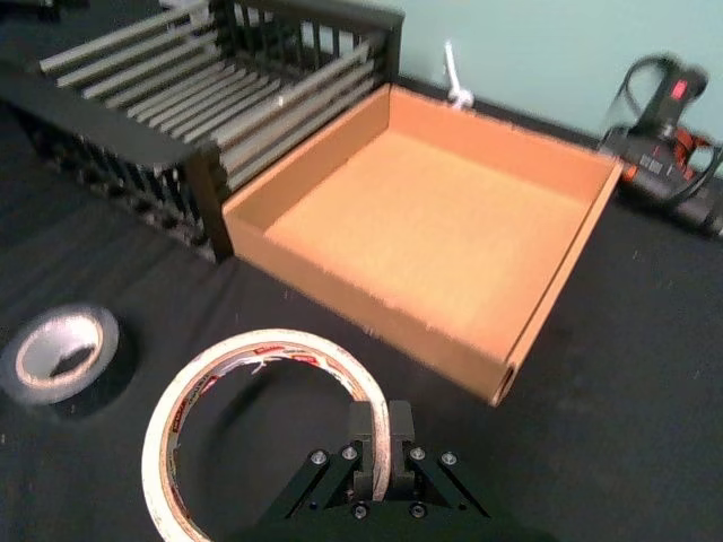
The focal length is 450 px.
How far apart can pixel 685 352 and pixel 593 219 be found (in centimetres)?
9.3

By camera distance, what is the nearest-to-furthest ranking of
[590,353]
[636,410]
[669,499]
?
[669,499]
[636,410]
[590,353]

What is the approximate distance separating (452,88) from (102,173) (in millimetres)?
327

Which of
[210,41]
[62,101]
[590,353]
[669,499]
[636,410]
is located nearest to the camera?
[669,499]

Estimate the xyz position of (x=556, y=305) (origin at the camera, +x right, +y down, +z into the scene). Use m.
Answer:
(0.121, 0.017, 0.279)

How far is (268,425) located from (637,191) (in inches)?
11.75

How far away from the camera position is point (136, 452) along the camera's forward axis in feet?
0.726

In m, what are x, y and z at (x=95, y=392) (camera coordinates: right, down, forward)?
(-0.138, 0.059, 0.226)

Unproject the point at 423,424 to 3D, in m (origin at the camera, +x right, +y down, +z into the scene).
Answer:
(0.030, 0.076, 0.230)

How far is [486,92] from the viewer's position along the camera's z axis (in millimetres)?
448

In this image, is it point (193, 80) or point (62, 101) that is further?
point (193, 80)

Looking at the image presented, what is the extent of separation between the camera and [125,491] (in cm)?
20.9

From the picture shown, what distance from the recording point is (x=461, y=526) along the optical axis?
112 mm

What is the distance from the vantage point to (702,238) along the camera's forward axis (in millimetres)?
314

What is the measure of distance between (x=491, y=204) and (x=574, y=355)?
13.4 cm

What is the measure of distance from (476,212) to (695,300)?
151 mm

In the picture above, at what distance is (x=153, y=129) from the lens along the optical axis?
0.255 metres

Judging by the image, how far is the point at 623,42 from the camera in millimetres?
355

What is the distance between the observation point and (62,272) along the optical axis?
0.300 metres

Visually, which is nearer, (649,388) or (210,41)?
(649,388)

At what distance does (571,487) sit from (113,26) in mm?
733

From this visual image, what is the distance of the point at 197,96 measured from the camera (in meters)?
0.435

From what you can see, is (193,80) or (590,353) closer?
(590,353)
